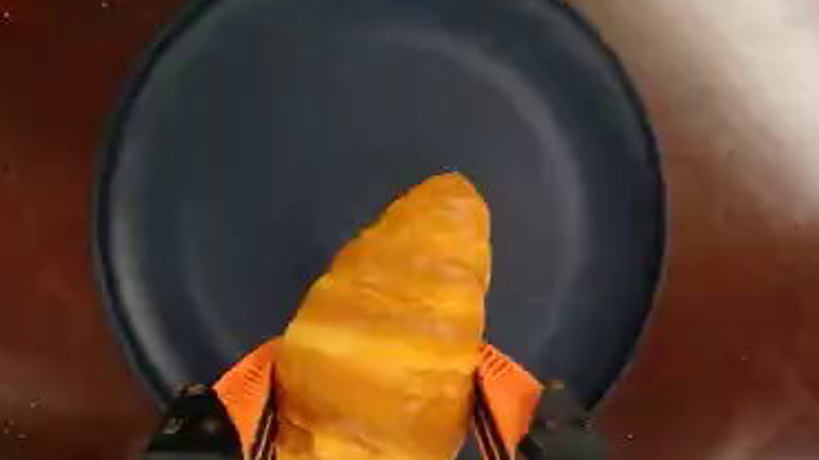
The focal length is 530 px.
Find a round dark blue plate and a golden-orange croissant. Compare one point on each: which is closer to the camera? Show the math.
Round dark blue plate: at (282, 101), depth ~ 24.1 cm
Golden-orange croissant: at (382, 370), depth ~ 15.2 cm
Depths: 15.2 < 24.1
Closer: golden-orange croissant
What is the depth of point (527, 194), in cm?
24.7
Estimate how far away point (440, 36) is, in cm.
23.8
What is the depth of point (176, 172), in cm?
24.1
